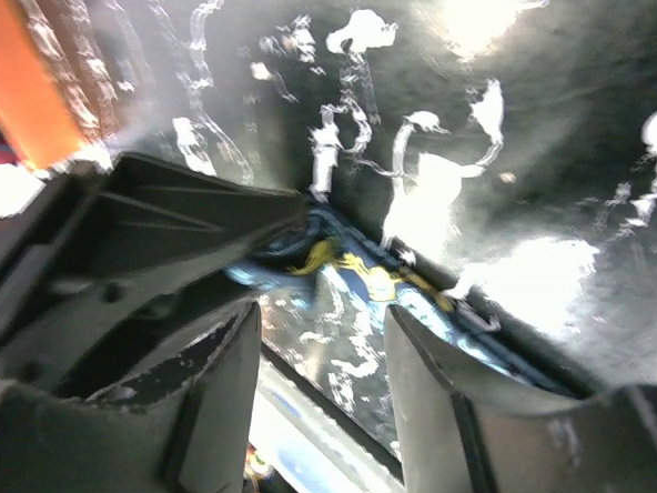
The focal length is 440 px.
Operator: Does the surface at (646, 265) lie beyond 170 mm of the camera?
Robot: No.
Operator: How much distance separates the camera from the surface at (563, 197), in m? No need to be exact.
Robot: Looks like 0.11 m.
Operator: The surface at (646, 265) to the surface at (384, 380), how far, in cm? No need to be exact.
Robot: ~17 cm
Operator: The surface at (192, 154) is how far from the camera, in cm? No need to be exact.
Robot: I'd estimate 25 cm.
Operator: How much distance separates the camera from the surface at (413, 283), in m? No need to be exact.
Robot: 0.17 m or so.
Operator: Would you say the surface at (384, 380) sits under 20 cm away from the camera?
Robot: No.
